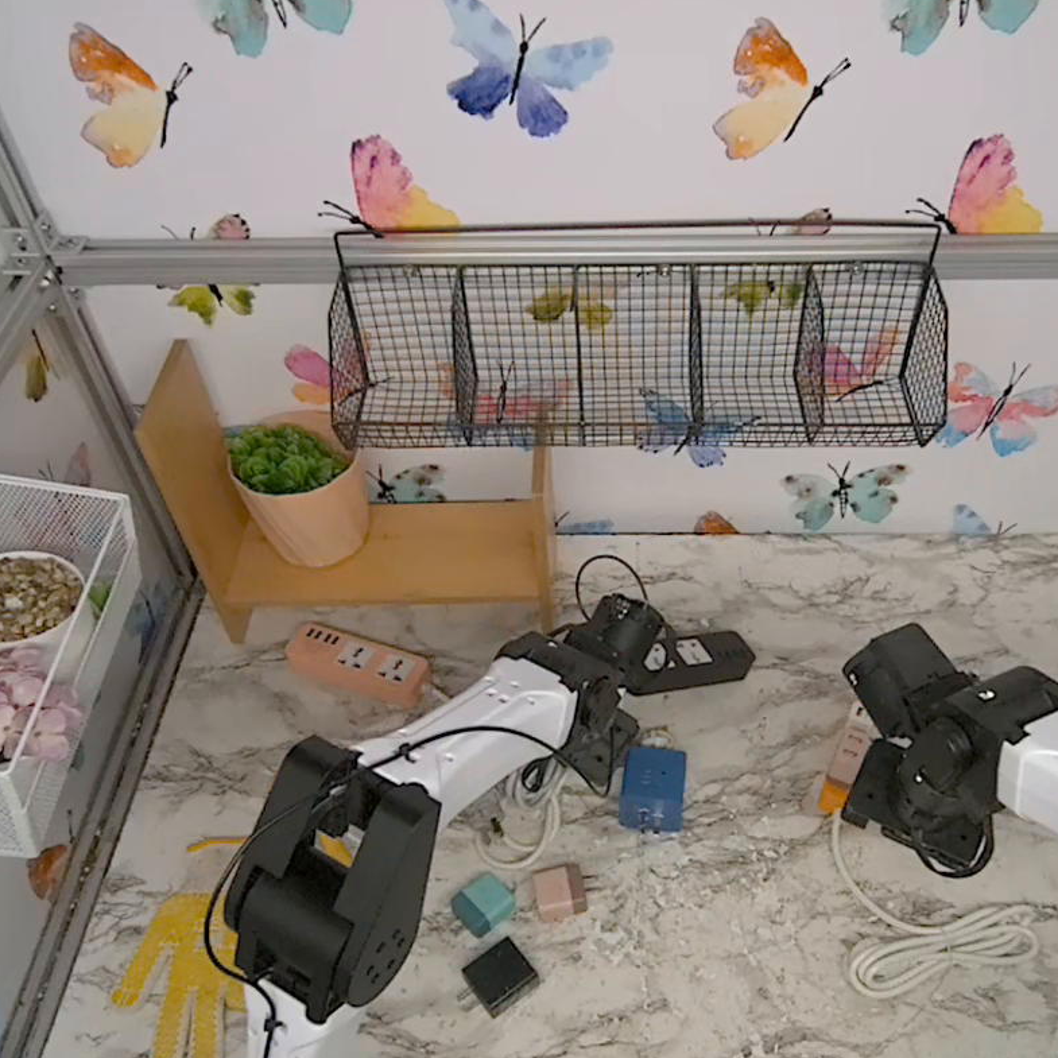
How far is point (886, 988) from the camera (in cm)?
88.8
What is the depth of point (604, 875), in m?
0.968
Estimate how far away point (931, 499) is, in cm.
122.6
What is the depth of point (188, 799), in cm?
101.9
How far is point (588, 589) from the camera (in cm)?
120.6
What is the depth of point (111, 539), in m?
0.744
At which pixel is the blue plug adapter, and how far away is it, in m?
(652, 787), 0.970 m
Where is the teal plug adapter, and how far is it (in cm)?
(484, 902), 92.7 cm
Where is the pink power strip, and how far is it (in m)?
(371, 663), 1.089 m
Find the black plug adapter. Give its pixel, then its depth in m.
(498, 975), 0.886 m
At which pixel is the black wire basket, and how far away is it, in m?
(785, 329), 0.987 m
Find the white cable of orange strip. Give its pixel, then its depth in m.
(918, 958), 0.892 m
